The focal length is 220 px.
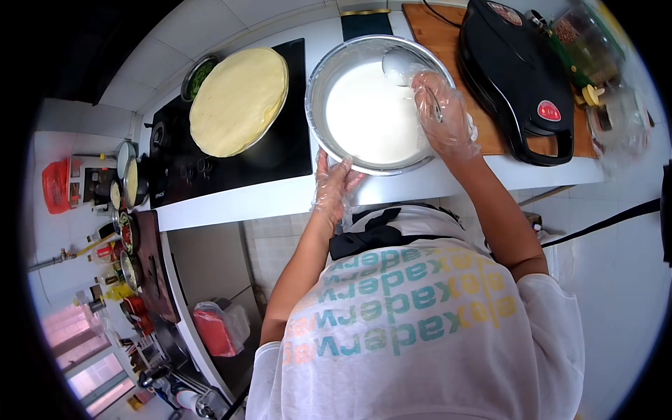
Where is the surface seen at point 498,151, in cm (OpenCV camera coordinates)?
(34.4, -14.9, 40.5)

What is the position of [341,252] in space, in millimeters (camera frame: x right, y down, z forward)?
(-15, 53, 295)

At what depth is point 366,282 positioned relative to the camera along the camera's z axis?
20.8 cm

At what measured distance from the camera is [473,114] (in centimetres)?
40.4

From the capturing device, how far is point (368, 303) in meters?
0.185

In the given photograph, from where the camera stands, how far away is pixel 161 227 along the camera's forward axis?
0.633 metres

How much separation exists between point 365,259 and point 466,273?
4.93 inches

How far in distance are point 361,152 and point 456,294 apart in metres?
0.337

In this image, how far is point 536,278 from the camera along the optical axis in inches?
6.87

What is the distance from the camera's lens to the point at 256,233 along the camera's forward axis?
1.403 m

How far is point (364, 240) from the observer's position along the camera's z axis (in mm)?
283

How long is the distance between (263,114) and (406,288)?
41.2 centimetres

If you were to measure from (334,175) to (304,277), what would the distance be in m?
0.175

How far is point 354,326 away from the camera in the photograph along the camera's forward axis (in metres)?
0.172

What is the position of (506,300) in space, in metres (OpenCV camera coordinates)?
(0.138, 0.077, 0.144)

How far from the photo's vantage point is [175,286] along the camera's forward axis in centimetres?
64.8

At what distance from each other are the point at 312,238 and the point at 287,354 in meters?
0.192
